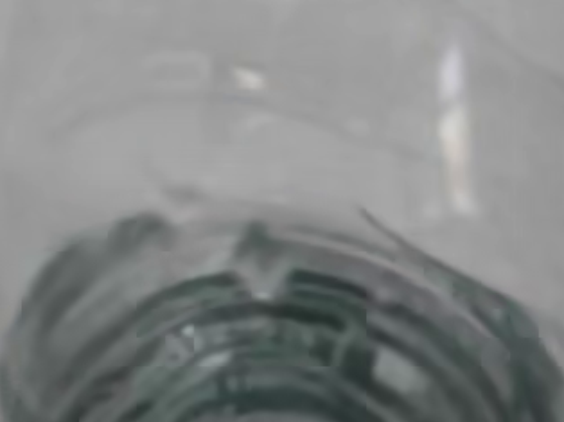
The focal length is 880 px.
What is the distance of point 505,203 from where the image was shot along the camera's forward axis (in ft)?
0.974

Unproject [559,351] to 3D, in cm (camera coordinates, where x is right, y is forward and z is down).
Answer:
(7.4, 24.1, 3.7)

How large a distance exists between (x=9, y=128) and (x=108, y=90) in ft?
0.137

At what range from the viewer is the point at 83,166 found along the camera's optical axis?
11.53 inches

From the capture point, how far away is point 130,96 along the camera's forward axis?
33.2 cm

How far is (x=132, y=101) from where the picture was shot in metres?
0.328

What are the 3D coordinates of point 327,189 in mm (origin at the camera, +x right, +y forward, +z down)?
(15, 293, -7)

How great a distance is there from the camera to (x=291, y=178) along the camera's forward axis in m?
0.296

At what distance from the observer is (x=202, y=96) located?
0.335 metres

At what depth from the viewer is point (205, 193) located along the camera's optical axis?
0.286m

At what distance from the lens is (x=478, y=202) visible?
0.972 feet

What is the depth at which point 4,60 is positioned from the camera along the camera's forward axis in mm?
356

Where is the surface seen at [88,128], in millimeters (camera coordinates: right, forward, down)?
(-69, 312, -29)
